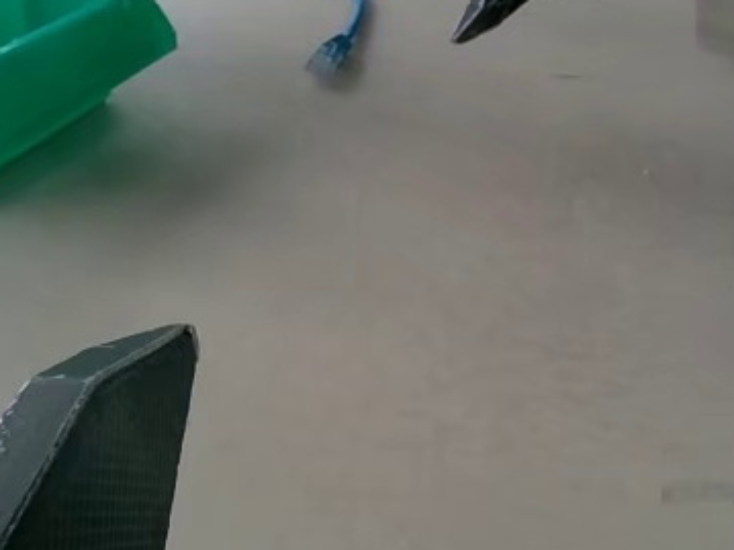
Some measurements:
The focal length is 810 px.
### If I'm looking through this camera, how far away is the spot at (352, 285)?
24.6 cm

### Which of the spot at (452, 113) or the spot at (342, 526) is the shorter distance from the camera?
the spot at (342, 526)

### If you stretched a string from the spot at (454, 469) straight to the spot at (352, 285), how long would it be?
7.4 cm

